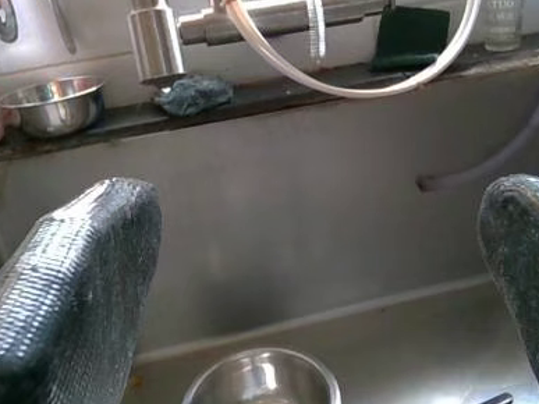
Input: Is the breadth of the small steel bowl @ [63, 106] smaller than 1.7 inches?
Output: No.
